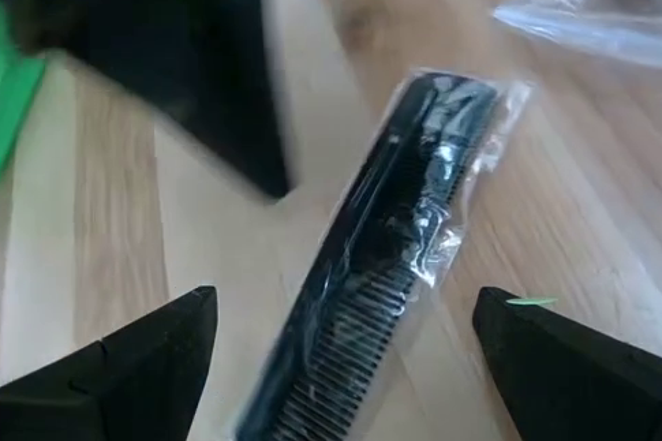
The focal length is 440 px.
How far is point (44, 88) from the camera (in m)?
0.215
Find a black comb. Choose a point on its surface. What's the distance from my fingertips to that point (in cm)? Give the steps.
Where the fingertips would meet: at (351, 306), depth: about 10.9 cm
Black comb: at (369, 264), depth: about 11.6 cm
Forward = object depth - fingertip depth = 11.6 - 10.9 = 0.7 cm
Right of the fingertips: about 0.5 cm
Down from the fingertips: about -1.0 cm
Distance = sqrt(forward^2 + right^2 + down^2) = sqrt(0.7^2 + 0.5^2 + (-1.0)^2) = 1.3 cm
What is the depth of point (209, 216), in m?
0.144
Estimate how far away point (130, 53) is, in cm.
10.5
